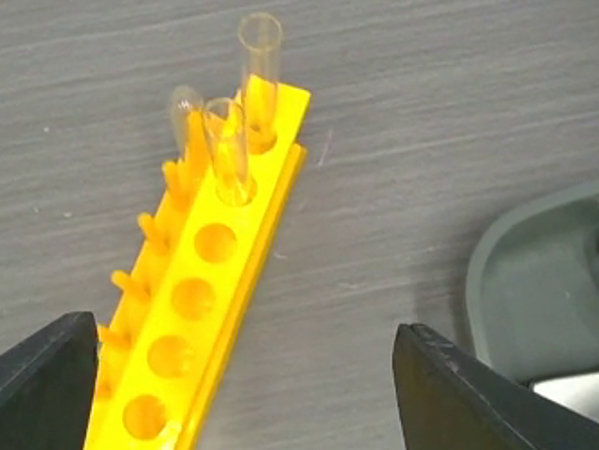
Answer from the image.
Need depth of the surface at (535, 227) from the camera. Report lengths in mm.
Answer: ~429 millimeters
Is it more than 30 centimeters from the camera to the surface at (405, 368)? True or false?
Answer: false
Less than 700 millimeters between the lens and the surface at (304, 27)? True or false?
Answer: true
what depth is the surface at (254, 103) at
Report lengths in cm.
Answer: ~36.6 centimeters
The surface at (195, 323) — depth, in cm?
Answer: ~35.5 centimeters
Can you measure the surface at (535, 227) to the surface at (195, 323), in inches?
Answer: ~8.4 inches
